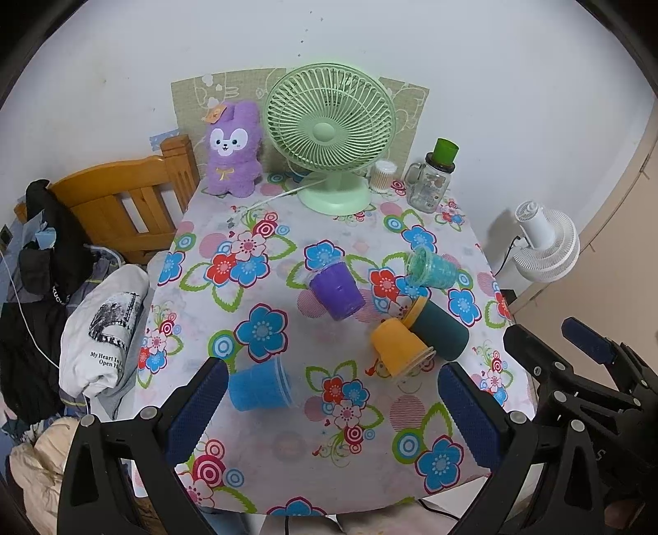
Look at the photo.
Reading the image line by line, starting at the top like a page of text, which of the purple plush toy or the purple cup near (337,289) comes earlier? the purple plush toy
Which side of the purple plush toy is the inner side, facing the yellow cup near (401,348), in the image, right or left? right
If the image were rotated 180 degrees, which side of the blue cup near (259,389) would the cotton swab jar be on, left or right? left
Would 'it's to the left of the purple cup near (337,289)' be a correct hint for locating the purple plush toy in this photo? yes
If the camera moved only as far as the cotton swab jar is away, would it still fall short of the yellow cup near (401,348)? no
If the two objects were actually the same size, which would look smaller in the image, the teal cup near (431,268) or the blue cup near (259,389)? the teal cup
